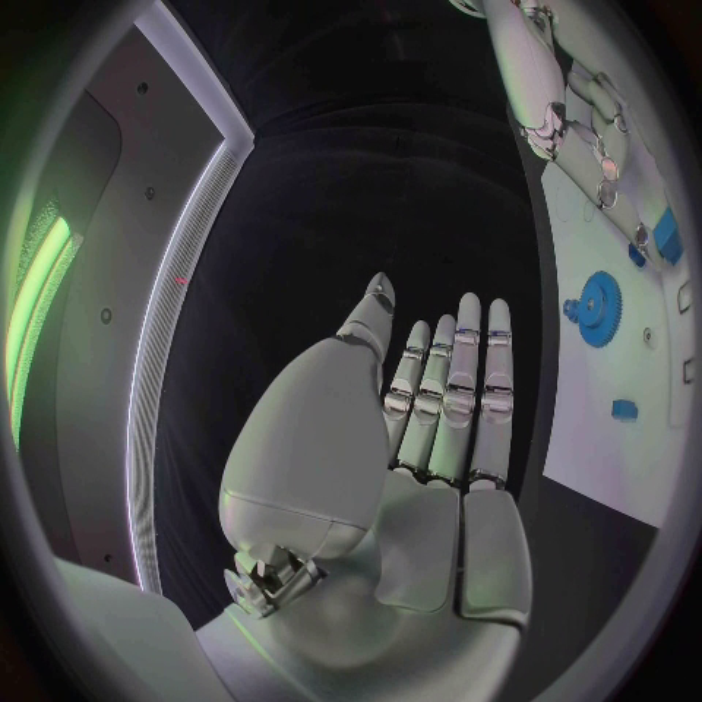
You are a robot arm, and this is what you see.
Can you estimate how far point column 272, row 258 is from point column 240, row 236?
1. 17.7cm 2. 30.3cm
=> 2
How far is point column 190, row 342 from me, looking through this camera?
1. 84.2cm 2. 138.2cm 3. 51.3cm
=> 1
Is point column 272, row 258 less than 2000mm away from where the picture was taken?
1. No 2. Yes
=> 2
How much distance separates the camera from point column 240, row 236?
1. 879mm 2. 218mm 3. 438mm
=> 1
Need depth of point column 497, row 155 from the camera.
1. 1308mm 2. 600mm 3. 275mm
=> 2
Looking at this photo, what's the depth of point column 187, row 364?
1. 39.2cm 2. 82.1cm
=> 2
